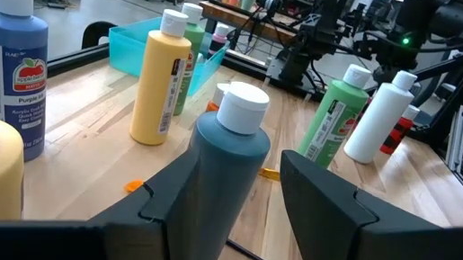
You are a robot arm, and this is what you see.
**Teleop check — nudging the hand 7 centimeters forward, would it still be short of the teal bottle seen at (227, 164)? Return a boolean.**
False

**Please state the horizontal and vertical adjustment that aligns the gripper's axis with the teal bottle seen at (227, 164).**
0.4 centimeters left / 2.6 centimeters down

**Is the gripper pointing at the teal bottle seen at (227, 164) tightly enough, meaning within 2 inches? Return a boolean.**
True

